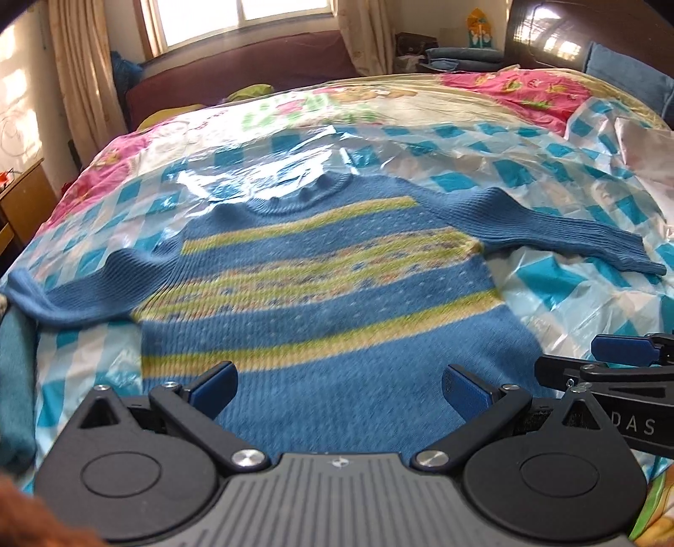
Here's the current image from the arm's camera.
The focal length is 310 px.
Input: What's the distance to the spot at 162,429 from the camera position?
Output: 8.1 centimeters.
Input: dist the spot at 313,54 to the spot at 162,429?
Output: 226.6 centimeters.
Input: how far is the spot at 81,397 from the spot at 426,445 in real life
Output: 31.4 centimeters.
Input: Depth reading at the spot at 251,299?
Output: 29.2 centimeters.
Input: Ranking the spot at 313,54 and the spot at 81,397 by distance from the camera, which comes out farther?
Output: The spot at 313,54.
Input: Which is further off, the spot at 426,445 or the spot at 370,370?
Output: The spot at 370,370.
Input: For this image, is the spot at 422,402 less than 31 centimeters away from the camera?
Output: Yes.
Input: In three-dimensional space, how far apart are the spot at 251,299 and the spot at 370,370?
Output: 13.6 centimeters.
